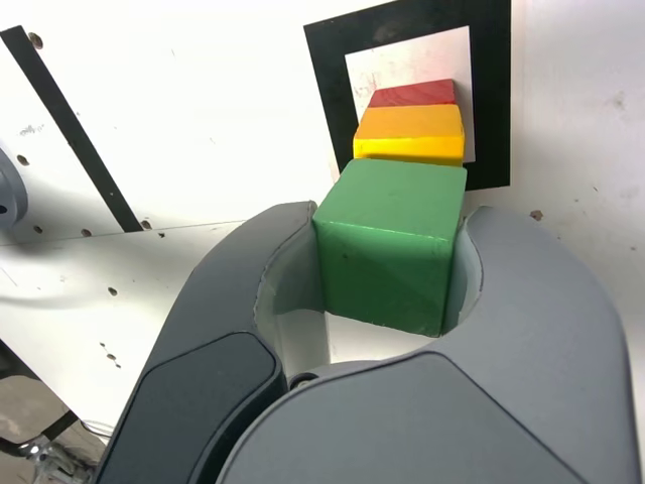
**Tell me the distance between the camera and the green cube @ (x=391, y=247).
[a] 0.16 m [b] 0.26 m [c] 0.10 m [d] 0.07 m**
c

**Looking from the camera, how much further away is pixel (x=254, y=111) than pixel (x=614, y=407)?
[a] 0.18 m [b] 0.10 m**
a

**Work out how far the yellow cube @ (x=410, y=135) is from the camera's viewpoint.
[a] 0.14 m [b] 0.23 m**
a

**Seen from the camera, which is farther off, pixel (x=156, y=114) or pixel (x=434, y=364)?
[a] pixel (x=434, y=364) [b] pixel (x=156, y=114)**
b

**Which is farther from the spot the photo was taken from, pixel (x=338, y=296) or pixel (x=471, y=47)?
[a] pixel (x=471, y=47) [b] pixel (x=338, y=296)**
a

